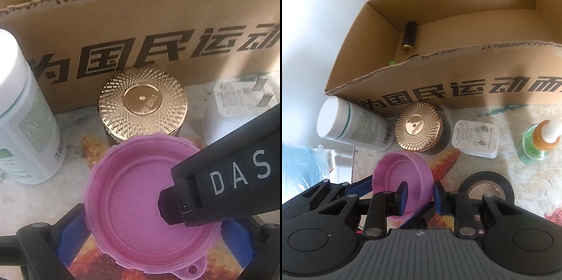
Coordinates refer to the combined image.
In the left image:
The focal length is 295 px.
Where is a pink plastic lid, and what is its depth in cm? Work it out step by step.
Location: (132, 198)
Edge pixels: (140, 271), (169, 136)
Apparent span = sqrt((169 - 140)^2 + (271 - 136)^2) = 138 px
Physical span ≈ 6.5 cm
Distance = focal length * physical span / apparent span = 295 * 6.5 / 138 = 13.9 cm
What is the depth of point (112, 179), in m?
0.142
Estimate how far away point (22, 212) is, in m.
0.184
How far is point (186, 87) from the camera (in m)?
0.231
